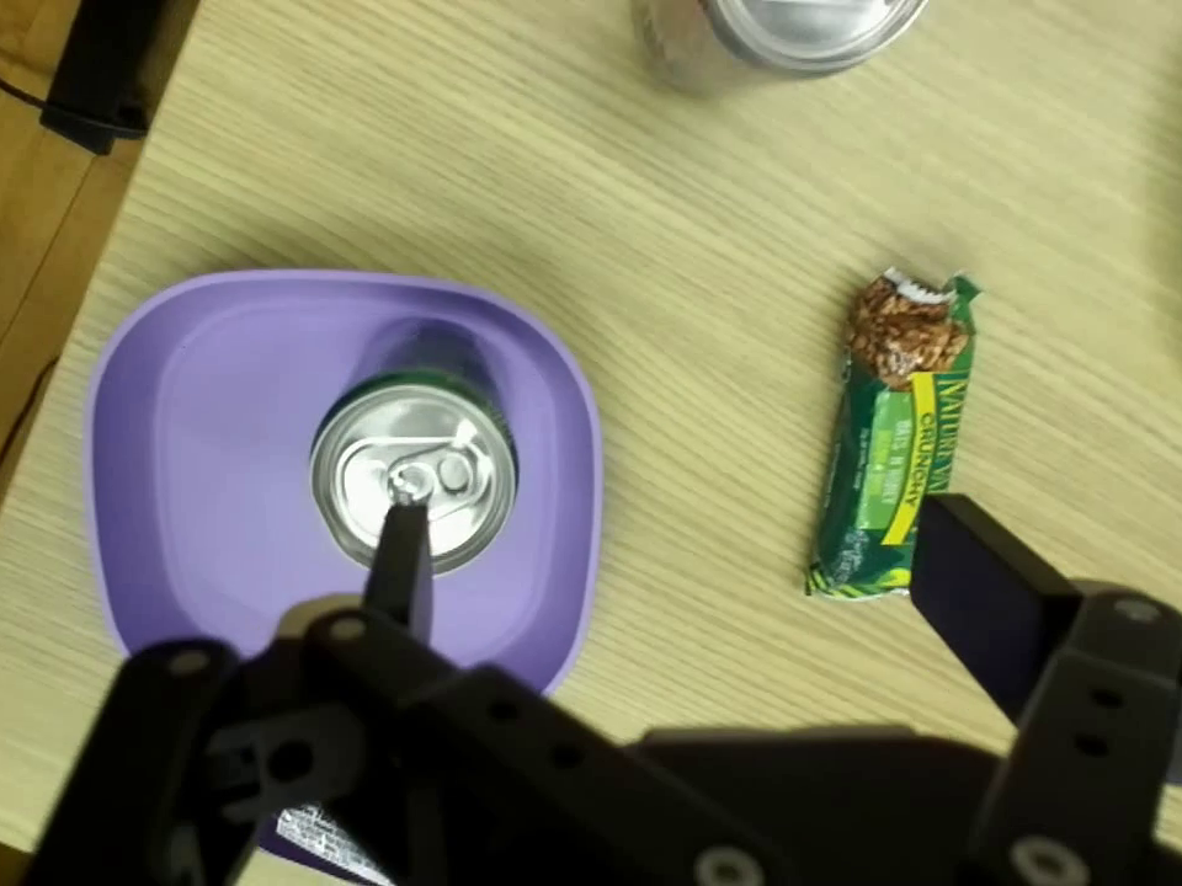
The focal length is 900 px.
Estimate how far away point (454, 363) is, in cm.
31.1
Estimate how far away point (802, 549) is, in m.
0.360
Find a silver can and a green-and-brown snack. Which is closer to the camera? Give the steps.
Silver can: pixel (411, 447), depth ≈ 23.3 cm
Green-and-brown snack: pixel (909, 336), depth ≈ 31.0 cm
Depths: 23.3 < 31.0
Closer to the camera: silver can
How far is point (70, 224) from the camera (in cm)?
105.3
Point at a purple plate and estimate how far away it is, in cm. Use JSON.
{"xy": [230, 361], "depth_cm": 33.2}
